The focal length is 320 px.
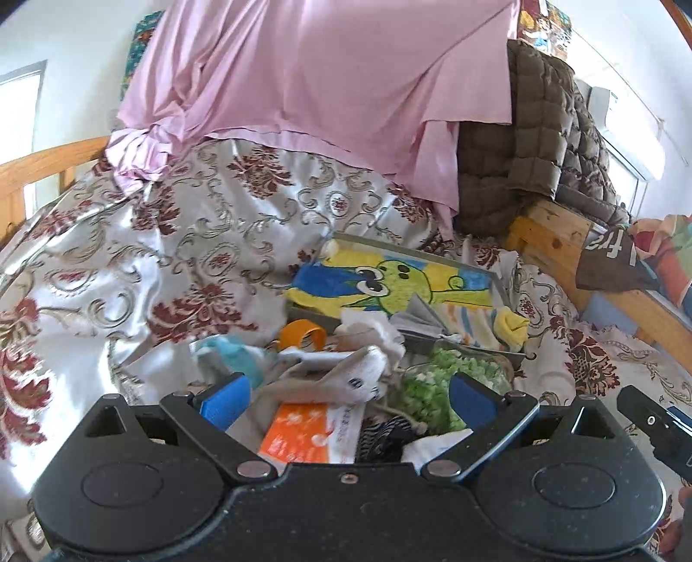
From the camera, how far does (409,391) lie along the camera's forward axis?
34.2 cm

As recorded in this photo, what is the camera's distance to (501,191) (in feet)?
2.508

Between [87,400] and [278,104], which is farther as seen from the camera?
[278,104]

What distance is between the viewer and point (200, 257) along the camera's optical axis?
520 mm

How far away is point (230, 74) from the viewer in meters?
0.810

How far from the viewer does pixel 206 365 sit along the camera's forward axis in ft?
0.994

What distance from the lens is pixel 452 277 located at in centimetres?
63.1

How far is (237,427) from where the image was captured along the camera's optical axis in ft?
0.917

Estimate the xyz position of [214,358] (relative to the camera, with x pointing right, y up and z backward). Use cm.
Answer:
(-13.7, -6.1, -30.6)

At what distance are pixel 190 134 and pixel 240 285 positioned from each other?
64.0 centimetres

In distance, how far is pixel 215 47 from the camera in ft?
2.518

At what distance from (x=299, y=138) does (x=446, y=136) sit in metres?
0.401

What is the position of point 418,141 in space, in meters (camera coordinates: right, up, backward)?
(0.200, 0.461, -0.858)

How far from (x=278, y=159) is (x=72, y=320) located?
606 millimetres

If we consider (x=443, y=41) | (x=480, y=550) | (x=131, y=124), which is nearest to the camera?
(x=480, y=550)

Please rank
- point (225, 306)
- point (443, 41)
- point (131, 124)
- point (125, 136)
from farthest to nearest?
point (443, 41), point (131, 124), point (125, 136), point (225, 306)

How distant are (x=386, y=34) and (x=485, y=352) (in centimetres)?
109.8

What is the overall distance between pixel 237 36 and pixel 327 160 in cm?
60.1

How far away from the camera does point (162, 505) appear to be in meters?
0.044

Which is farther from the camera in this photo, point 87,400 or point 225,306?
point 225,306

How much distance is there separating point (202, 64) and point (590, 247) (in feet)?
4.063

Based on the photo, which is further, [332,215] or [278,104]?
[278,104]

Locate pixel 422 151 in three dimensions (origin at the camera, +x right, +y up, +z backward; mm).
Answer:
(200, 407, -813)
